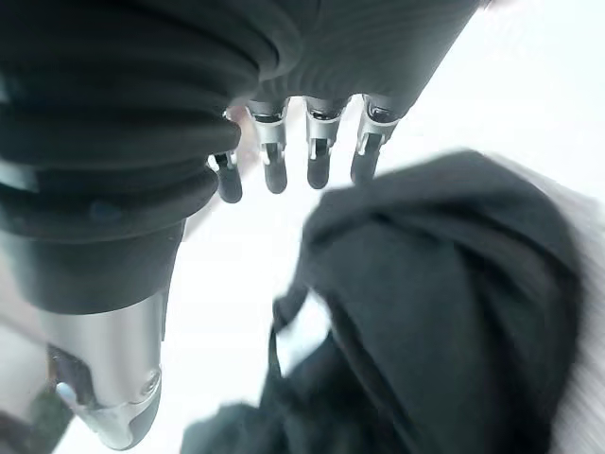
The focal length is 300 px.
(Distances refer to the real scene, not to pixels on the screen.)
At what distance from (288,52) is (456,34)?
45 mm

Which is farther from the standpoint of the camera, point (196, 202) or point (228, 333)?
point (228, 333)

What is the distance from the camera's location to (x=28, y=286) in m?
0.07

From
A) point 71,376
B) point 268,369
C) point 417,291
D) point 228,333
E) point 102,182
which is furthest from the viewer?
point 228,333

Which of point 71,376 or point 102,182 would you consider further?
point 71,376

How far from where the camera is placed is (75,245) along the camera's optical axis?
0.06 meters

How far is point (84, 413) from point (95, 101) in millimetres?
93

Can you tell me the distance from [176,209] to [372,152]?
112 mm

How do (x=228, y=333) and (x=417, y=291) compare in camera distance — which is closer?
(x=417, y=291)

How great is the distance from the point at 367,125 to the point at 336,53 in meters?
0.06

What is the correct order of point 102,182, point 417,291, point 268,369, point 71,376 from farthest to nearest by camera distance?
point 268,369 → point 417,291 → point 71,376 → point 102,182

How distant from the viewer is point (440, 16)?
67 millimetres

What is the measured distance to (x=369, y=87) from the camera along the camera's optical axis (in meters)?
0.09

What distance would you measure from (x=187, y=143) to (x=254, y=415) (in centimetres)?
28.0

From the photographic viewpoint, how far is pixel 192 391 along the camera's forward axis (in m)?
0.49

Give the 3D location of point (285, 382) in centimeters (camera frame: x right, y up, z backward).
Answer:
(-0.1, -12.8, -26.9)

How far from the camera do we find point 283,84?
9.1 centimetres

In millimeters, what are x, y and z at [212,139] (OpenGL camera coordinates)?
(-18, 24, -70)

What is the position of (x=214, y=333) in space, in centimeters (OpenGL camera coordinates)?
(-14.0, -17.7, -57.2)

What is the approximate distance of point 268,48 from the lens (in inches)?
2.61

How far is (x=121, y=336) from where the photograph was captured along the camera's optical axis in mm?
80

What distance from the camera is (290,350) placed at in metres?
0.29

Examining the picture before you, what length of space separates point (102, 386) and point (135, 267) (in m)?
0.04
